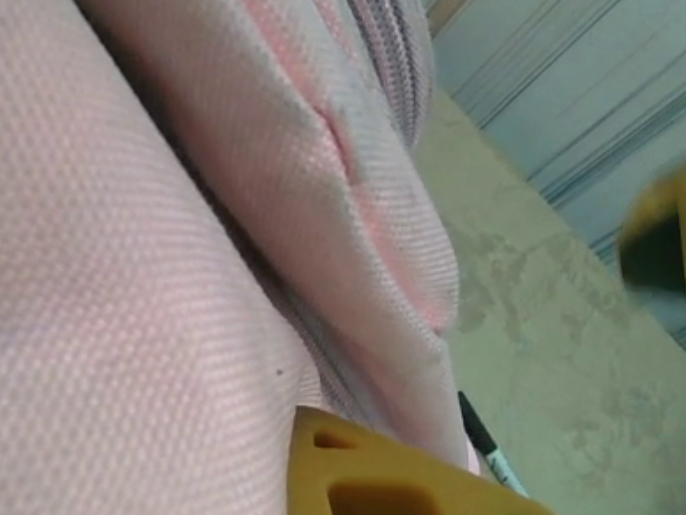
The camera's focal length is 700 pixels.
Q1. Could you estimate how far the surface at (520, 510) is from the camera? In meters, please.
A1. 0.070 meters

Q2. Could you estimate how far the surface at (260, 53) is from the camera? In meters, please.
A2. 0.068 meters

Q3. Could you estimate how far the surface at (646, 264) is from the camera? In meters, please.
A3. 0.202 meters

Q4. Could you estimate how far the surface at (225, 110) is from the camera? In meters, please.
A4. 0.071 meters

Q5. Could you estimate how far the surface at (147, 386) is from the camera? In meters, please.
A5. 0.056 meters

